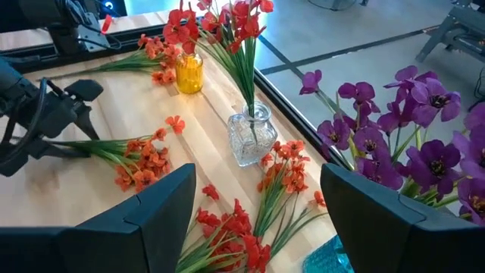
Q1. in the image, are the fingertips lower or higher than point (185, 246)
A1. higher

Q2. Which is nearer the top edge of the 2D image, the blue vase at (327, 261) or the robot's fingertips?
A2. the robot's fingertips

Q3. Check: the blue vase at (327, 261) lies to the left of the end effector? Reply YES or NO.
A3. NO

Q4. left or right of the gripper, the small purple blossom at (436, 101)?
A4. right

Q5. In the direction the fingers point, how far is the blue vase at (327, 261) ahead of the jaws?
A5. 13.1cm

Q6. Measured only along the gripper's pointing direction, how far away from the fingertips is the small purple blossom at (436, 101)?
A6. 6.1cm

